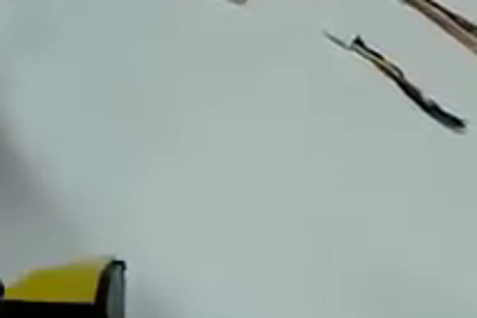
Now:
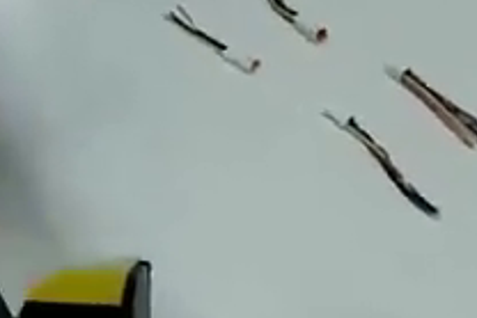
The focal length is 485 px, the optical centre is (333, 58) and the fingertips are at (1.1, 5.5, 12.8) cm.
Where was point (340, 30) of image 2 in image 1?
out of view
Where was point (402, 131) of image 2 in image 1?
[412, 48]
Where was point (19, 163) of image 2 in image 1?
out of view
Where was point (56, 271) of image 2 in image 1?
[33, 264]
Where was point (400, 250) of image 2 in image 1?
[420, 170]
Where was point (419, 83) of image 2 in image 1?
out of view
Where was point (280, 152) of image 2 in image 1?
[284, 78]
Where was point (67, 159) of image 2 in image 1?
[49, 114]
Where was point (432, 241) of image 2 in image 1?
[456, 157]
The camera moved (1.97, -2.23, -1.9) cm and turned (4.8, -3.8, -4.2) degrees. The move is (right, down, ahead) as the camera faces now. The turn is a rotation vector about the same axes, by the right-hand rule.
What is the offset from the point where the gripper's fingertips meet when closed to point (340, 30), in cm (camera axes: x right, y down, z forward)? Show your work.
In image 1: out of view, so can't triangulate
Depth ≈ 34.5 cm
Right of the camera = (x - centre x) · depth / focal length = (340 - 333) · 34.5 / 485 = 0.5 cm
Down from the camera = (y - centre y) · depth / focal length = (30 - 58) · 34.5 / 485 = -2.0 cm
From the fingertips = (right, down, depth) - fingertips = (0.5, -2.0, 34.5) - (1.1, 5.5, 12.8) = (-0.6, -7.5, 21.7) cm
Would closing now pinch that exact spot? no
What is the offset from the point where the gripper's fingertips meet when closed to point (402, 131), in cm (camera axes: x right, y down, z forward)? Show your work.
In image 1: (412, 48)
Lens distortion: small
Corrected for the turn = (412, 48) rotated by (-4.8, 3.8, 4.2) degrees = (445, 96)
Shift in x = 445 - 402 = 43 px
Pixels from centre = 445 - 333 = 112 px
Depth = (focal length · move right - pixels from centre · move ahead) / shift = (485 · 1.97 - 112 · (-1.9)) / 43 = (955.45 - (-212.8)) / 43 = 1168.25 / 43 = 27.2 cm
Right of the camera = (x - centre x) · depth / focal length = (402 - 333) · 27.2 / 485 = 3.9 cm
Down from the camera = (y - centre y) · depth / focal length = (131 - 58) · 27.2 / 485 = 4.1 cm
From the fingertips = (right, down, depth) - fingertips = (3.9, 4.1, 27.2) - (1.1, 5.5, 12.8) = (2.8, -1.4, 14.4) cm
Would closing now pinch that exact spot? no
